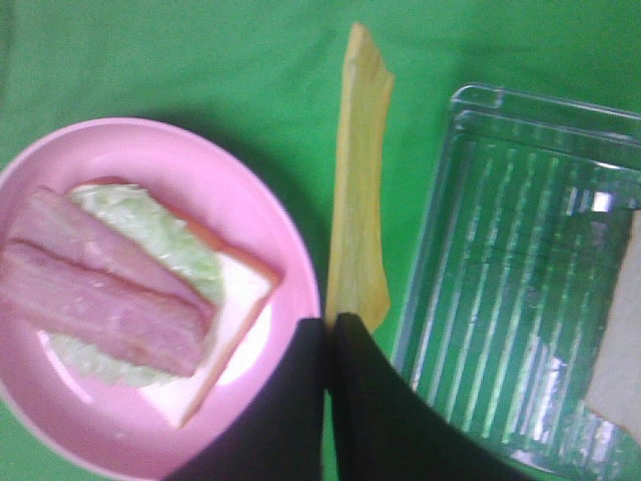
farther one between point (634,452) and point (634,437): Point (634,452)
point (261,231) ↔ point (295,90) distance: 8.4 centimetres
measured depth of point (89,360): 28.8 centimetres
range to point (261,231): 29.4 centimetres
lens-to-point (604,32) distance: 26.5 centimetres
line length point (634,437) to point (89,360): 27.9 centimetres
